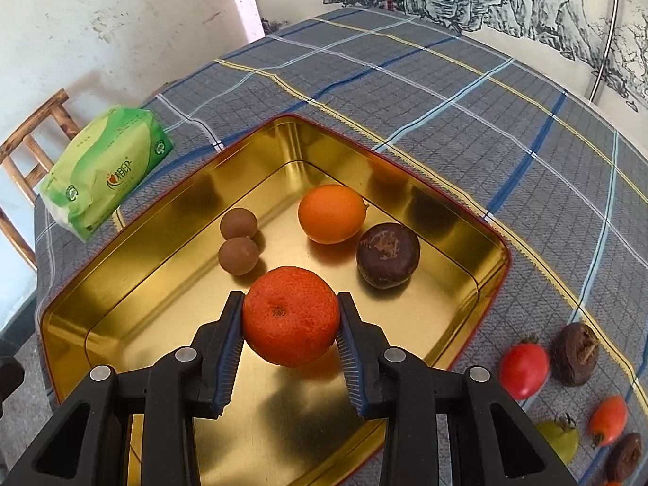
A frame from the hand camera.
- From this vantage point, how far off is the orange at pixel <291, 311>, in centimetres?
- 9.8 cm
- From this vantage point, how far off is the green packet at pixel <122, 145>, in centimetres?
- 23.1 cm
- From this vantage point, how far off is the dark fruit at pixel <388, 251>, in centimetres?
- 15.2 cm
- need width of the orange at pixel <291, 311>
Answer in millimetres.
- 36 mm
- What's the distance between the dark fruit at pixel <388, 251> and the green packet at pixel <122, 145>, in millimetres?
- 238 mm
